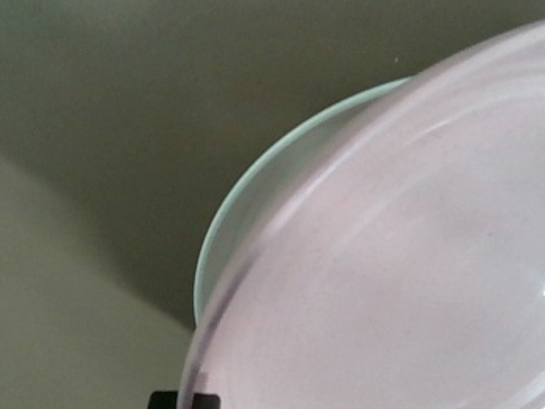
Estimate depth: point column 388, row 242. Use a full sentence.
Measured from the camera, point column 388, row 242 is 16.1 centimeters away.
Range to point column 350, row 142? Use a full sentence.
From the lens, point column 350, row 142 is about 12.9 centimeters away.
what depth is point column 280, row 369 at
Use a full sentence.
Along the camera's viewing axis, point column 280, row 369 is 16.7 centimeters out.
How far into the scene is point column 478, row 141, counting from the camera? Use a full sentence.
The z-distance from the camera to point column 478, row 141 is 14.9 centimeters.
